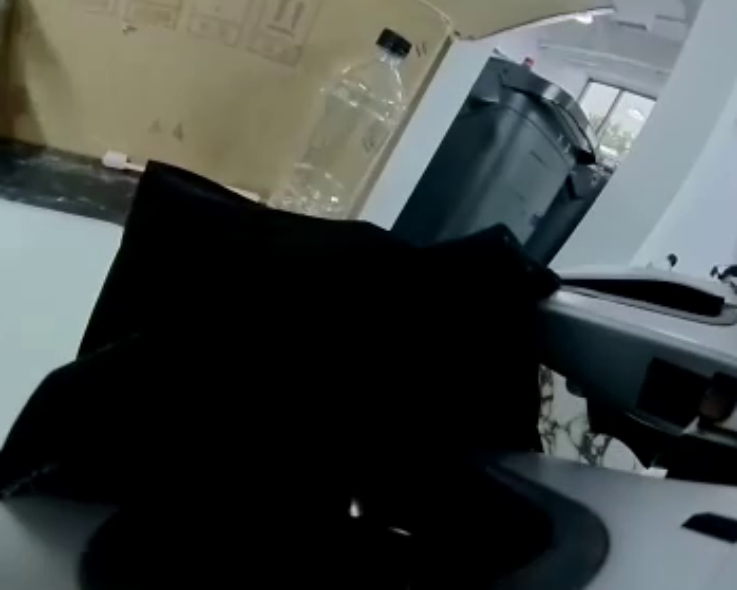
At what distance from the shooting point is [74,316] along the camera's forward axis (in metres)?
0.149

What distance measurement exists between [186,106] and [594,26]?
20.312 ft

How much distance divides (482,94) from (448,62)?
0.799 ft

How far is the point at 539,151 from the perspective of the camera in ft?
2.661

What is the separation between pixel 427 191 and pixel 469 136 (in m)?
0.187

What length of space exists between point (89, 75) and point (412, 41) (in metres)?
0.330

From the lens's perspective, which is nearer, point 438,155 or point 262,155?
point 262,155

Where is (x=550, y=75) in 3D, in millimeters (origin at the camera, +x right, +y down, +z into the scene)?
(3322, -3920, 4623)

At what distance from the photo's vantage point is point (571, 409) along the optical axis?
0.555m

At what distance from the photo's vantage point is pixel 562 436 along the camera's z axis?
55.6 cm

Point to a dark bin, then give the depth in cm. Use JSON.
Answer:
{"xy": [518, 174], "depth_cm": 84.1}

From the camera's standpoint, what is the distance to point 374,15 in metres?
0.248

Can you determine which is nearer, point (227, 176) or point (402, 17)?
point (402, 17)

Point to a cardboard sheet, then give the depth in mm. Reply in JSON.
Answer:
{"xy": [214, 39], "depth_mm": 227}

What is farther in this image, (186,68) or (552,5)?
(552,5)

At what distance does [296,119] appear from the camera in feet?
1.013

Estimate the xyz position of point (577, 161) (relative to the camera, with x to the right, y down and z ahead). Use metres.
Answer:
(0.740, -0.460, 0.963)

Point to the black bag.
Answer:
(319, 356)

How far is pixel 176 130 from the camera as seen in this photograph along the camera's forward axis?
10.94 inches

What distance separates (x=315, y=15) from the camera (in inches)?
9.29
